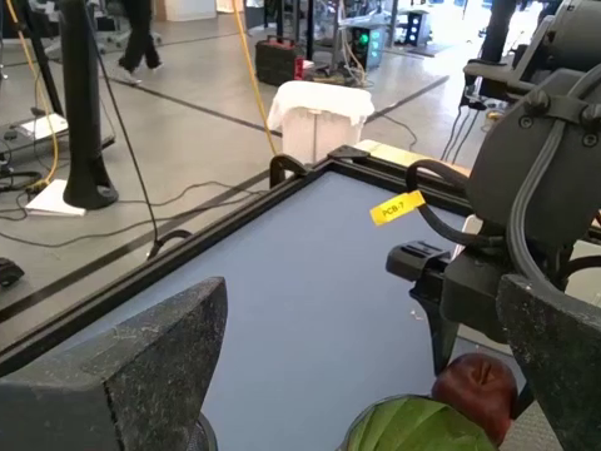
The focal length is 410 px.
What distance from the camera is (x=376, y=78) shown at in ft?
14.29

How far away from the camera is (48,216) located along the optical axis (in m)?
2.09

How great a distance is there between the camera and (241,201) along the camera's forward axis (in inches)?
89.59

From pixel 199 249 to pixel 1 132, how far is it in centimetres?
269.4

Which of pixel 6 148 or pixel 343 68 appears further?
pixel 343 68

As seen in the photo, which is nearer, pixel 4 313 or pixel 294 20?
pixel 4 313

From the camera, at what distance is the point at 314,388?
37.4 centimetres

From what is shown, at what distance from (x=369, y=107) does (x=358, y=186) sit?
4.414 feet

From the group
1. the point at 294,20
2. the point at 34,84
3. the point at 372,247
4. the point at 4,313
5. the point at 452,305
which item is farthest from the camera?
the point at 294,20

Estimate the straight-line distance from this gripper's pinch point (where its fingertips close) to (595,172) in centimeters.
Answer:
14.3

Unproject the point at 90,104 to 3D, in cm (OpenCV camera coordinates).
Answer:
(-97.6, -56.5, 195.6)

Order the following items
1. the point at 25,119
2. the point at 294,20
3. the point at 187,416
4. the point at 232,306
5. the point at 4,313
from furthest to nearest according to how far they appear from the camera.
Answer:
the point at 294,20
the point at 25,119
the point at 4,313
the point at 232,306
the point at 187,416

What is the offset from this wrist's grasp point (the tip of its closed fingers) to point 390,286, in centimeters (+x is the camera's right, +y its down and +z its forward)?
(9.3, 5.4, 38.2)

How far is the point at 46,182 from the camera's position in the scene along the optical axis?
2330 millimetres

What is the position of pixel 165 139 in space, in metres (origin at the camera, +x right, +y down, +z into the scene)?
(-0.940, -0.603, 2.918)

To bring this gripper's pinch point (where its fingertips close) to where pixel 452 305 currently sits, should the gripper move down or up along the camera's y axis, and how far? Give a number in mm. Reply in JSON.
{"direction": "down", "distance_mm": 29}

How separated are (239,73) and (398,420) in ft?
14.83

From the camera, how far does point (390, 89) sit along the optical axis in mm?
4031

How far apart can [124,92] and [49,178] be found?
1689 millimetres

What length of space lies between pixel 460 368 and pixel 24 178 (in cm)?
268.4

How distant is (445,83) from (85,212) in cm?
381.2

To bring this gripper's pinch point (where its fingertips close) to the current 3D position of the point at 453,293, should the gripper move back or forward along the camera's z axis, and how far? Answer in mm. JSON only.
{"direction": "forward", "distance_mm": 131}

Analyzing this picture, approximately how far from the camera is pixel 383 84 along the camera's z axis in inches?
163.10

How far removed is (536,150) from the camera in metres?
0.19

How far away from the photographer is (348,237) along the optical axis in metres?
0.57

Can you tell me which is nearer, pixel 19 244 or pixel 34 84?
pixel 19 244

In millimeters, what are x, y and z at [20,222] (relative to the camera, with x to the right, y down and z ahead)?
(-1346, -14, 2032)
